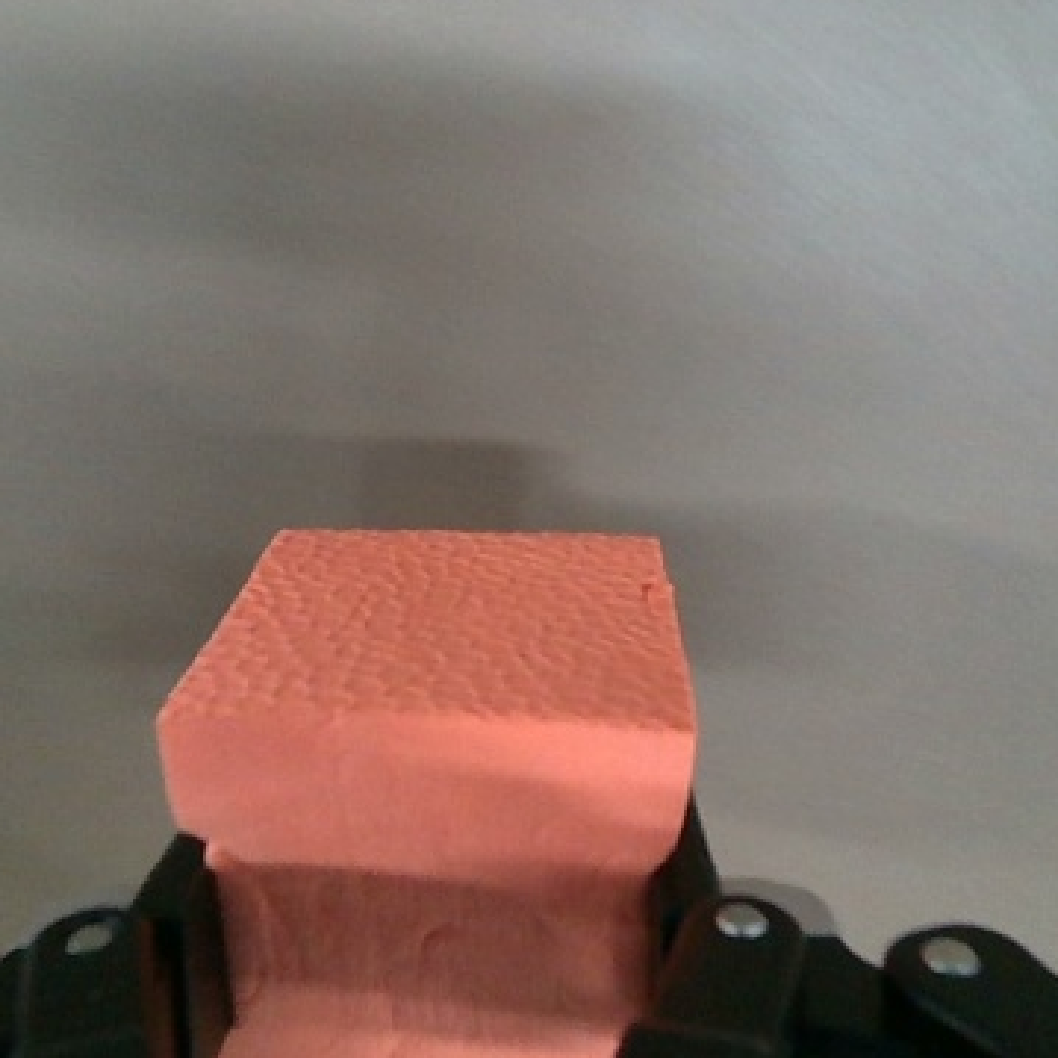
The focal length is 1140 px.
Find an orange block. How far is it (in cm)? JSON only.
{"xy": [431, 729], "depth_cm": 12.0}
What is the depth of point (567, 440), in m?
0.22
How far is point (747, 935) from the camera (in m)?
0.11
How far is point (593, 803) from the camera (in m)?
0.12
